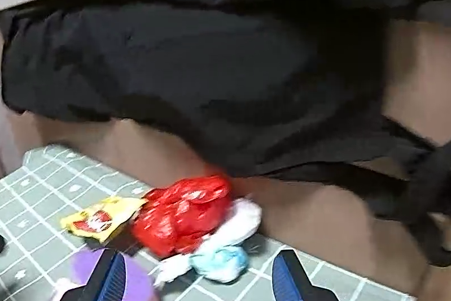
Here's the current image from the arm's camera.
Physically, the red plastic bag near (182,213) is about 10.3 centimetres in length.
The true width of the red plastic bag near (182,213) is 7.2 centimetres.
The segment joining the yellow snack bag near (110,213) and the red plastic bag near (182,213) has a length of 8.2 centimetres.
